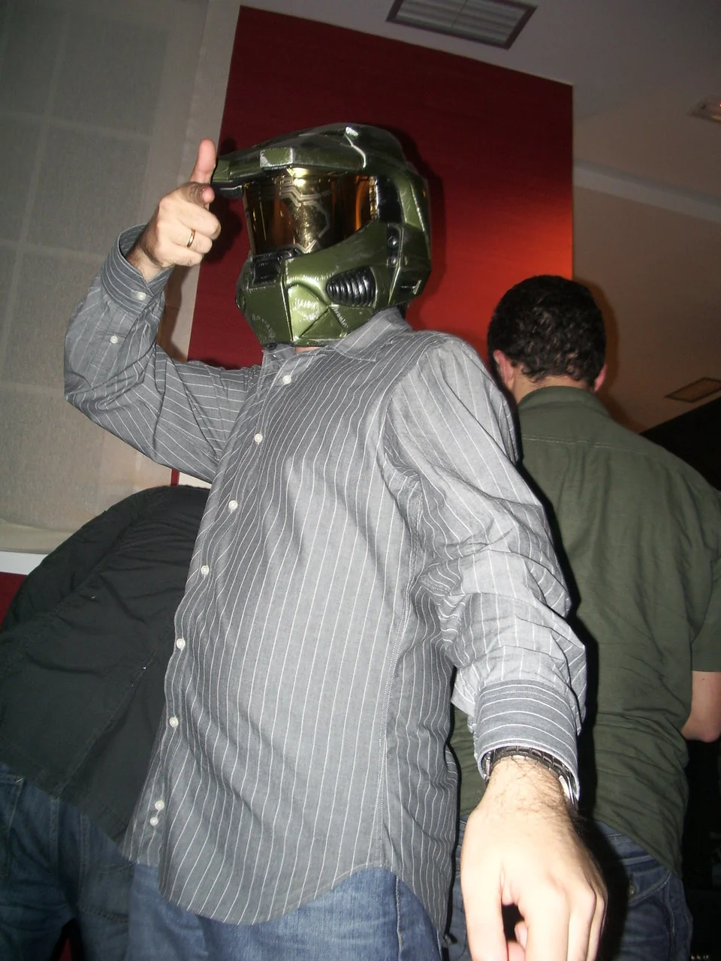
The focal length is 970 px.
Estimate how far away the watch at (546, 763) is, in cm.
68.0
